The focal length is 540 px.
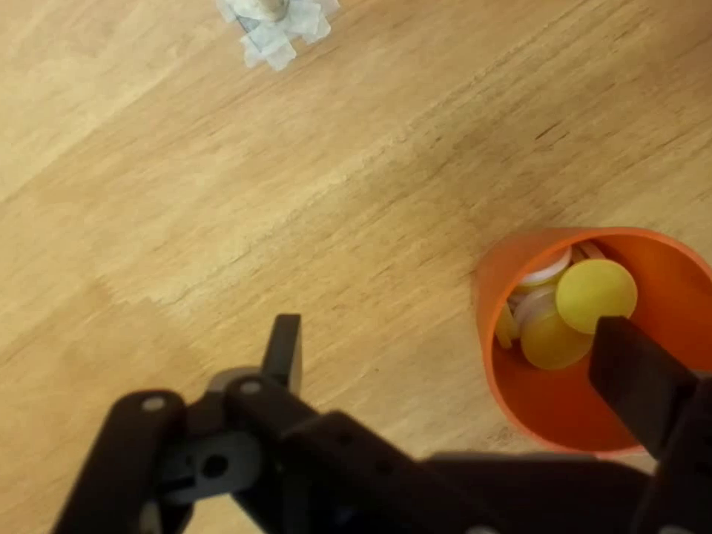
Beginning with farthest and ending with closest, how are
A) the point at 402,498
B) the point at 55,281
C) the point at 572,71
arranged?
the point at 55,281 > the point at 572,71 > the point at 402,498

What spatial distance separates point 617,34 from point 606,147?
0.05m

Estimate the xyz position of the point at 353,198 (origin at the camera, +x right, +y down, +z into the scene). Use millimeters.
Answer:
(-1, -32, 253)

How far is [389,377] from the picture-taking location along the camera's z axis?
27.1 cm

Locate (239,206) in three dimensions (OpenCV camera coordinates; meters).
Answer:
(-0.055, -0.029, 0.256)

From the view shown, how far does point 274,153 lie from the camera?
250 millimetres

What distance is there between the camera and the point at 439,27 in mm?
236

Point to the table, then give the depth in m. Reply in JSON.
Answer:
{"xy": [200, 186], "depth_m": 0.254}

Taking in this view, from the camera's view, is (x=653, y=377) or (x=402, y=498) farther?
(x=653, y=377)

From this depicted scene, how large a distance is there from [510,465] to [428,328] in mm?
170

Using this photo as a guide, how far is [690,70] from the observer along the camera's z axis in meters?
0.24

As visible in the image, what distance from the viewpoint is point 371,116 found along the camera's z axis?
24.5 cm

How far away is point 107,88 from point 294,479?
0.718ft

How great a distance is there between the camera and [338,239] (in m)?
0.26

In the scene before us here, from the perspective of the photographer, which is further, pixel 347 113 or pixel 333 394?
pixel 333 394

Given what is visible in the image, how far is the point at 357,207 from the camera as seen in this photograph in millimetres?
254

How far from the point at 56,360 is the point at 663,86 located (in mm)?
314

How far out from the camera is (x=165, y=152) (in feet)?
0.83
